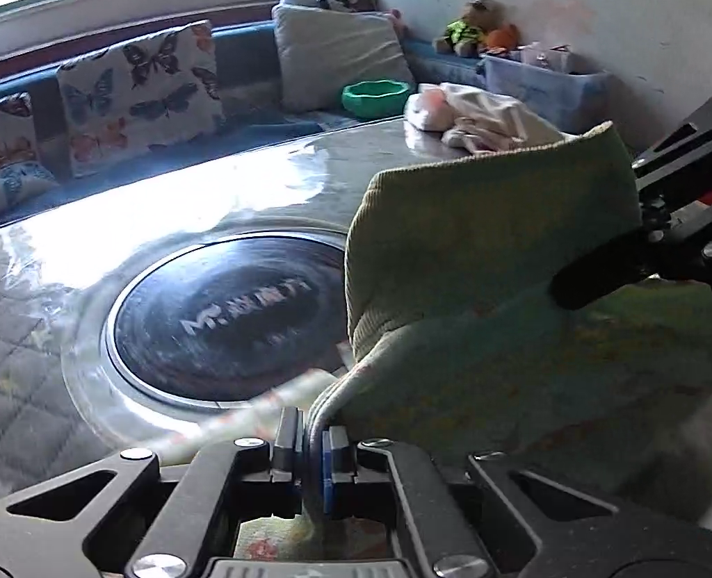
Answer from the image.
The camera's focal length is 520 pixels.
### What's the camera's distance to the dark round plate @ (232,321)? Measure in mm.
Its depth is about 397 mm.

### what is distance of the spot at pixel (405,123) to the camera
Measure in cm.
It's 81.5 cm away.

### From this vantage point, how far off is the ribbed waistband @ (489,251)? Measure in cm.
Its depth is about 16.1 cm.

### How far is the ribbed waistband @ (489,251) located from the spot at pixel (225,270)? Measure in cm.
My estimate is 33.6 cm.

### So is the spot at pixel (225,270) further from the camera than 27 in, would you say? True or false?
False.

